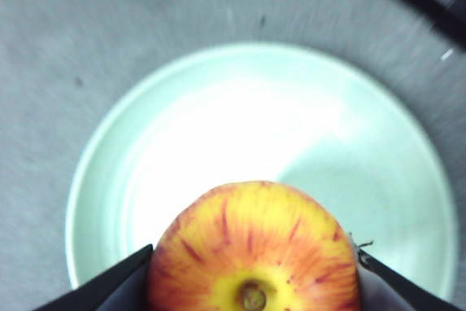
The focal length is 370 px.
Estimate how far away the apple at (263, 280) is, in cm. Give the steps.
True size ≈ 6.1 cm
Edges: (148, 280), (356, 280)
Size in the image = 356 - 148 = 208 px
Depth = focal length · true size / size in the image = 370 · 6.1 / 208 = 10.9 cm
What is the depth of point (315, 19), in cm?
21.8
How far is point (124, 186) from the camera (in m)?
0.212
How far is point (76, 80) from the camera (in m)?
0.236
